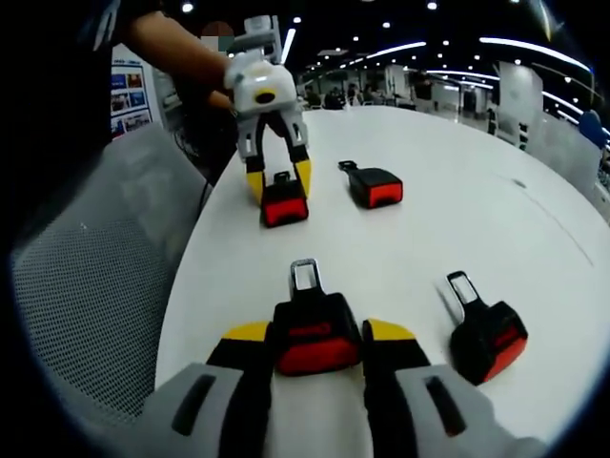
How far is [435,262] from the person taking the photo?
0.496 ft

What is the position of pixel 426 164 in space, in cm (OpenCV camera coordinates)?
(21.6, -13.0, 31.8)

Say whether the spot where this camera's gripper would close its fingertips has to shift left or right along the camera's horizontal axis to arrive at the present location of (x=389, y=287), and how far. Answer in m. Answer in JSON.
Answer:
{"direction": "right", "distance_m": 0.055}

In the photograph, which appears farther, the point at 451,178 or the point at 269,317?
the point at 451,178

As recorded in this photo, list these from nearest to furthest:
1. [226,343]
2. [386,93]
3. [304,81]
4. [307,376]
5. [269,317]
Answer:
1. [226,343]
2. [307,376]
3. [269,317]
4. [386,93]
5. [304,81]

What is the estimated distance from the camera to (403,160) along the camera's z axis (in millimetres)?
340

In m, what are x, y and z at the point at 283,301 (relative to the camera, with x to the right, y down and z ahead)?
(-0.022, 0.052, 0.148)

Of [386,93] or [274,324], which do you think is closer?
[274,324]

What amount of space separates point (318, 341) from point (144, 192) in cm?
28.2

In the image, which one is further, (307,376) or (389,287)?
(389,287)

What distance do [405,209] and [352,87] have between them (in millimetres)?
6346

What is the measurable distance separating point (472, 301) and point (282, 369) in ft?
0.437

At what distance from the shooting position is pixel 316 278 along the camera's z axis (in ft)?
0.497

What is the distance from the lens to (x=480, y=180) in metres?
0.256

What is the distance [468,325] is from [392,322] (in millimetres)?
54

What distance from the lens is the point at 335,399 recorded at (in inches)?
3.39

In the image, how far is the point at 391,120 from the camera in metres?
0.734

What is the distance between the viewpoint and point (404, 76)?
4017mm

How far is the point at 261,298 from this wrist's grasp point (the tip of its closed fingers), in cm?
5.2

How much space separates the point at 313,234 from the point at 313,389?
146mm

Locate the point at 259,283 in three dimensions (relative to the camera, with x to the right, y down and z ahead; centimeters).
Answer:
(-4.5, 4.3, 16.4)

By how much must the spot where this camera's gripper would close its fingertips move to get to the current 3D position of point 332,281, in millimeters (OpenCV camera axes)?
(12, -24, 31)

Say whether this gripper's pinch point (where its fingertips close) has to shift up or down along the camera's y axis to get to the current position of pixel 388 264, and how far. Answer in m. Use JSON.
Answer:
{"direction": "up", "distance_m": 0.035}

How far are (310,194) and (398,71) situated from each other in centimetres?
647.1

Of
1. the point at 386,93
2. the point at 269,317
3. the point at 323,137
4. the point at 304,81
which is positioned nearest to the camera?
the point at 269,317

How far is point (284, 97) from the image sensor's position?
0.193 meters

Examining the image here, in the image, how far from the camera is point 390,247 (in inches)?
6.89
